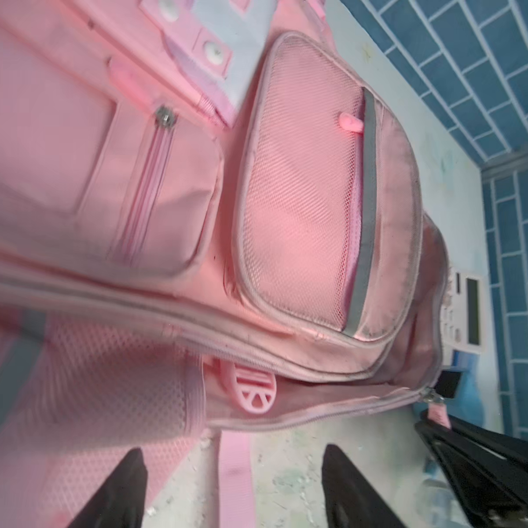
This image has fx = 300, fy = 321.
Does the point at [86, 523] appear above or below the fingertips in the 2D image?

Below.

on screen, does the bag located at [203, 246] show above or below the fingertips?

Above.

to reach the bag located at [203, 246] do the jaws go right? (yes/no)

No.

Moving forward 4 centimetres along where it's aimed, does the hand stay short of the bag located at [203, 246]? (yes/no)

Yes.

